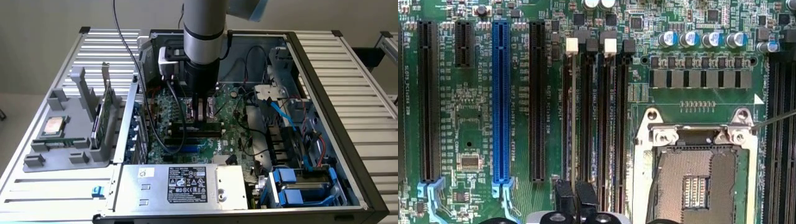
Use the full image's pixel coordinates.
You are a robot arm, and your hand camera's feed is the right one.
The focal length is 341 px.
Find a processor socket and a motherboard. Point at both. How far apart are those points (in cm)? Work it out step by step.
Processor socket: pixel (698, 184), depth ~ 20.4 cm
Motherboard: pixel (469, 110), depth ~ 19.8 cm
Difference across the image ~ 14.4 cm
Depth difference = 20.4 - 19.8 = 0.6 cm
Straight-line distance = sqrt(difference across the image**2 + depth difference**2) = sqrt(14.4**2 + 0.6**2) = 14.4 cm
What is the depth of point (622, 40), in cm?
19.9
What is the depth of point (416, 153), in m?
0.198
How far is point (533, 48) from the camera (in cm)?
19.1
